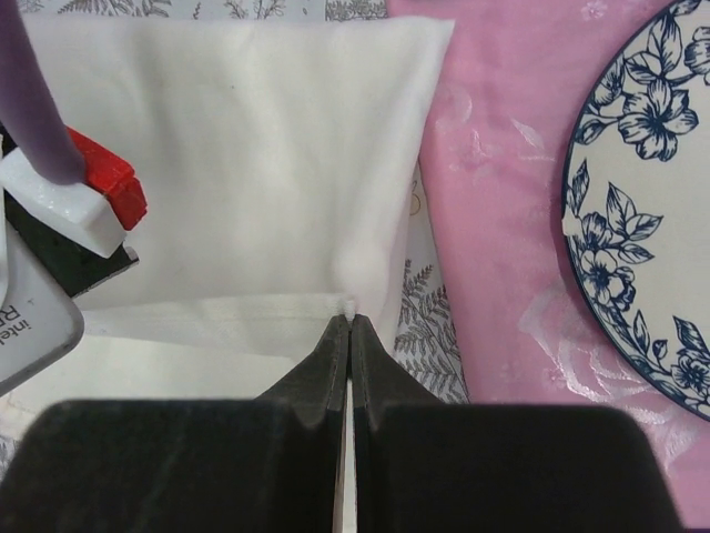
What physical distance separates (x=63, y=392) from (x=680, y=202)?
35.4 centimetres

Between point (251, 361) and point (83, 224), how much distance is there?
0.583 ft

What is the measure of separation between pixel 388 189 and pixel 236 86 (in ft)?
0.40

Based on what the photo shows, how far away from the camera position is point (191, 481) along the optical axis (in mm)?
30

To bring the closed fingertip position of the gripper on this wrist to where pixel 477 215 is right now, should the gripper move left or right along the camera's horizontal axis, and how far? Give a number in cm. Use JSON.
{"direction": "right", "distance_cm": 6.3}

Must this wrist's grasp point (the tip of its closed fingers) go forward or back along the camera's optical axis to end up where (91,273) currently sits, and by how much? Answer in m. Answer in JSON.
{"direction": "back", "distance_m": 0.056}

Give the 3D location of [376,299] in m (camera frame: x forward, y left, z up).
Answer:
(0.178, -0.009, -0.011)

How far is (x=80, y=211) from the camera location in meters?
0.08

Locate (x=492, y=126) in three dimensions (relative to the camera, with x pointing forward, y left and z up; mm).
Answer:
(219, -69, 73)

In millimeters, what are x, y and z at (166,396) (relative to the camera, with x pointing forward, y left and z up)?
(253, 110, -73)

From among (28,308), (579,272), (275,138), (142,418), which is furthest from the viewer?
(275,138)

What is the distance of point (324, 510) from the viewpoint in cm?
6.2

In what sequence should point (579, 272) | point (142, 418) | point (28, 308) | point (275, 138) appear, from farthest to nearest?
1. point (275, 138)
2. point (579, 272)
3. point (28, 308)
4. point (142, 418)

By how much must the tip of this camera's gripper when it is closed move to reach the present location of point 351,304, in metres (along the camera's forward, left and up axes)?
(0.025, 0.000, 0.006)

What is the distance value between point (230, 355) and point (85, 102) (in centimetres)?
16.9

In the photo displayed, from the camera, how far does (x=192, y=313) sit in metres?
0.21

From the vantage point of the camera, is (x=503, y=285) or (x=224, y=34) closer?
(x=503, y=285)

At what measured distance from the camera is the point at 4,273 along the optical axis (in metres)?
0.08

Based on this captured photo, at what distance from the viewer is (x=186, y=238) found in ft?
0.82

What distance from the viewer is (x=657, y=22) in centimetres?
19.8

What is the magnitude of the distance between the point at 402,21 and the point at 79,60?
18.4 centimetres

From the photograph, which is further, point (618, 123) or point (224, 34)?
point (224, 34)

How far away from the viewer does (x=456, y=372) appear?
0.23m

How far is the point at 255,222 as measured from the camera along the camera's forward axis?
24.3cm

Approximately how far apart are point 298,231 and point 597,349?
16.1 cm

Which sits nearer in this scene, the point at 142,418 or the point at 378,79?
the point at 142,418

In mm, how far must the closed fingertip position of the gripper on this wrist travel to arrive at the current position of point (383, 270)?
37
